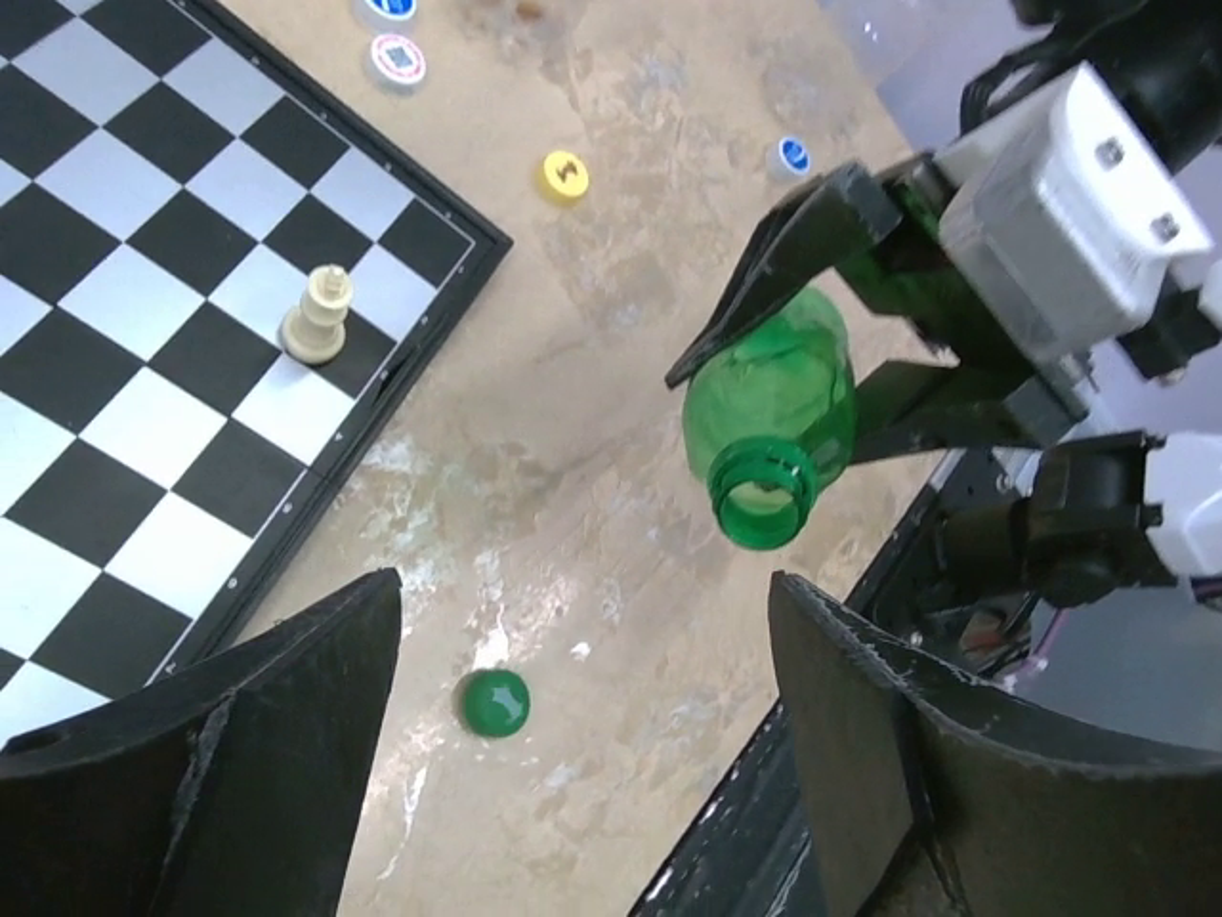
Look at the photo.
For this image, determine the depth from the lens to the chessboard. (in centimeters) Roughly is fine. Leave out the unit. 31
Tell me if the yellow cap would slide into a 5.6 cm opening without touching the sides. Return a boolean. true
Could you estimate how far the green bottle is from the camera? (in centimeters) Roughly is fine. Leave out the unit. 23
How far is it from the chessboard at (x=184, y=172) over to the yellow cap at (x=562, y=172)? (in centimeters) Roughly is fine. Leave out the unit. 19
